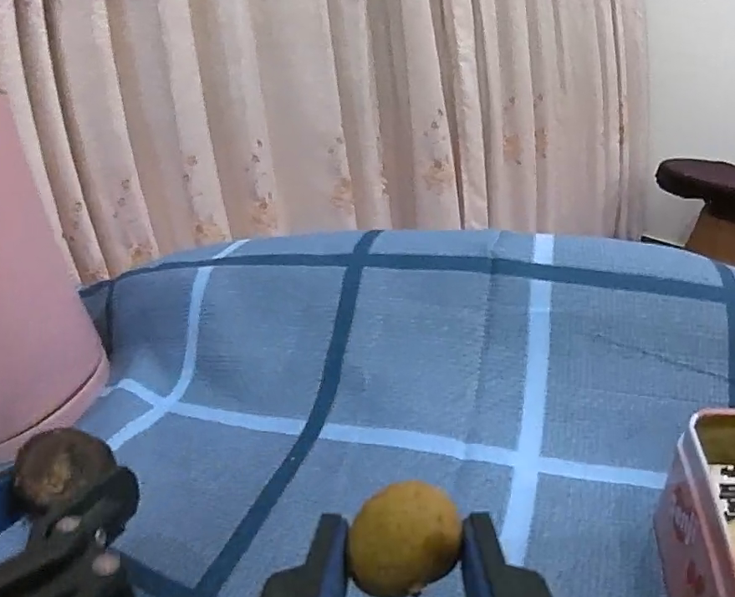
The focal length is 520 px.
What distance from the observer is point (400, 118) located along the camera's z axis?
4.145 ft

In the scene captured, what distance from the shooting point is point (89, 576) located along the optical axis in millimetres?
88

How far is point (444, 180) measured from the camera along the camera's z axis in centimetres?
130.7

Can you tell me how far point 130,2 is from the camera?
786 millimetres

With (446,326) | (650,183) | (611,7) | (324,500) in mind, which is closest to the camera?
(324,500)

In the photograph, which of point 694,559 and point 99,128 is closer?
point 694,559

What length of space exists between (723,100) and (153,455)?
2503mm

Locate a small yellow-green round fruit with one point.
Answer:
[405,540]

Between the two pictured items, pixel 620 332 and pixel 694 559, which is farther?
pixel 620 332

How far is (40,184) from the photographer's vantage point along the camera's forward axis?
2.391ft

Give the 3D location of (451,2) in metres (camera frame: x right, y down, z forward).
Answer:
(0.204, -0.811, 1.207)

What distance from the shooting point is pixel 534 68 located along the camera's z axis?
1.54 m

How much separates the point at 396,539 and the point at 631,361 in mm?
174

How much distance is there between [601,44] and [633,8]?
36.2 cm

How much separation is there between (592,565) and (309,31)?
1137mm

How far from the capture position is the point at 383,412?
243 millimetres

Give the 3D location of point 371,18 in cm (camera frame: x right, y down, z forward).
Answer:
(-0.1, -69.8, 113.4)

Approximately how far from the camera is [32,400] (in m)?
0.26

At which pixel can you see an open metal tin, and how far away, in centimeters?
(691,498), 12.8 centimeters
